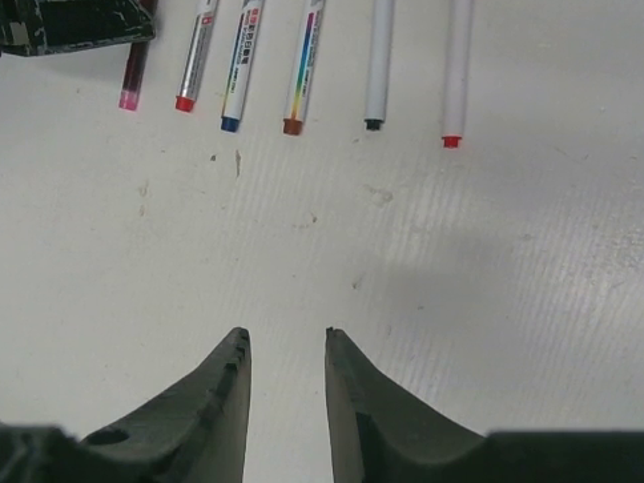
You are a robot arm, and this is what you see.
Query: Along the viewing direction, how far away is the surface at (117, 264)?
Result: about 332 millimeters
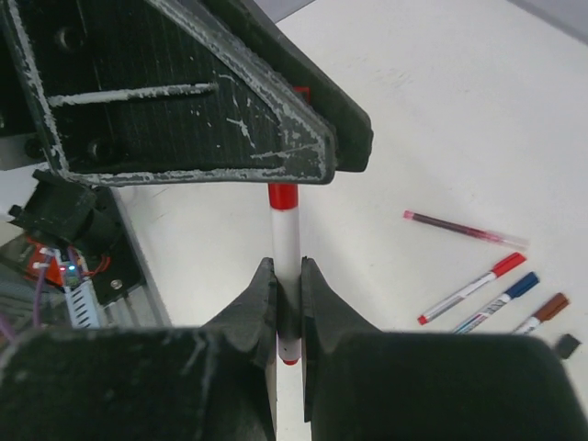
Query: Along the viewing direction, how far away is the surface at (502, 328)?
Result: about 381 millimeters
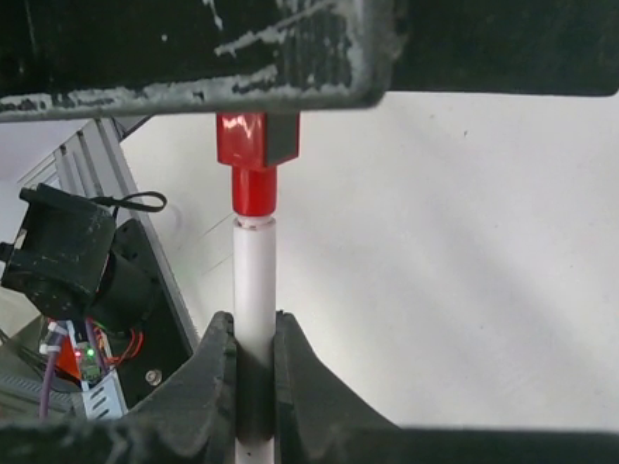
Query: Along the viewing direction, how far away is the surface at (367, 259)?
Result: about 425 millimeters
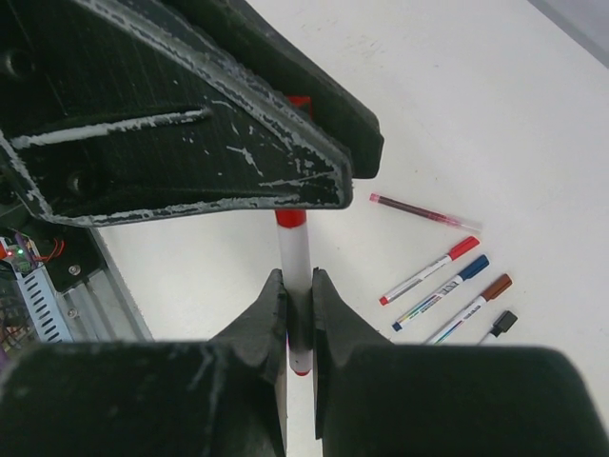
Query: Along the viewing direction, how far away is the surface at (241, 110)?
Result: about 79 millimeters
